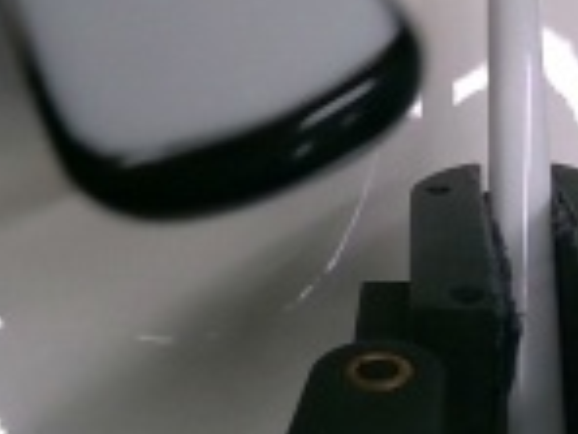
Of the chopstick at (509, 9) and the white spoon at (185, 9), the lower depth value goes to the white spoon.
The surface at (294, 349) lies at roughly 5 inches from the camera.
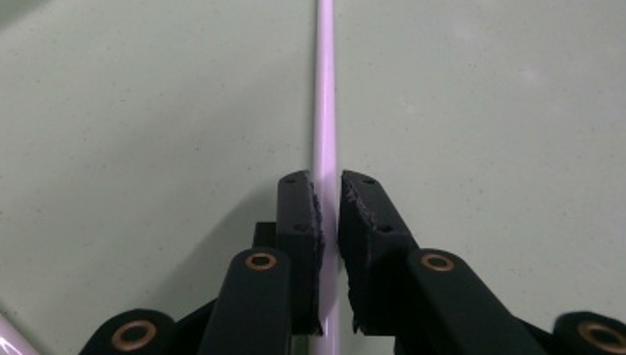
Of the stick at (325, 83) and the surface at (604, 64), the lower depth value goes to the stick at (325, 83).
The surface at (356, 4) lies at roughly 6 inches from the camera.
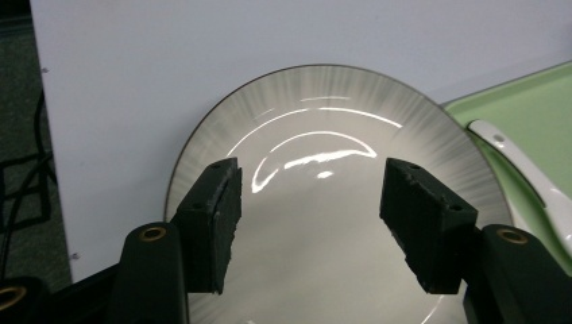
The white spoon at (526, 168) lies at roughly 8 inches from the camera.
